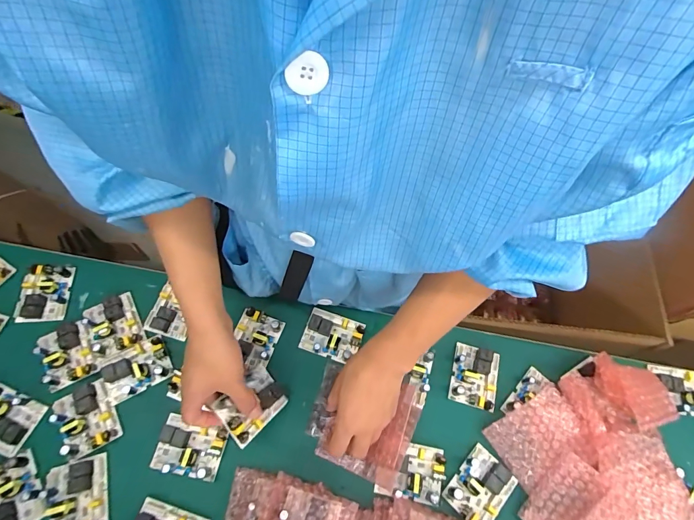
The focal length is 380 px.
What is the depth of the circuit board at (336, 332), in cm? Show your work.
Opposite edges: (305, 326), (360, 345)
Actual size ≈ 8.1 cm
Apparent size = √((360 - 305)² + (345 - 326)²) = 58 px
Depth = focal length × actual size / apparent size = 380 × 8.1 / 58 = 53.1 cm
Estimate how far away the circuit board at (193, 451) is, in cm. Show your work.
Opposite edges: (158, 439), (221, 459)
Actual size ≈ 8.1 cm
Apparent size = √((221 - 158)² + (459 - 439)²) = 66 px
Depth = focal length × actual size / apparent size = 380 × 8.1 / 66 = 46.6 cm
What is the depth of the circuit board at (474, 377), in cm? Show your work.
Opposite edges: (480, 347), (471, 407)
Actual size ≈ 8.2 cm
Apparent size = √((480 - 471)² + (407 - 347)²) = 61 px
Depth = focal length × actual size / apparent size = 380 × 8.2 / 61 = 51.1 cm
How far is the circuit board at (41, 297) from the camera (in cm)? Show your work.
Opposite edges: (14, 321), (75, 268)
Actual size ≈ 11.4 cm
Apparent size = √((75 - 14)² + (321 - 268)²) = 81 px
Depth = focal length × actual size / apparent size = 380 × 11.4 / 81 = 53.5 cm
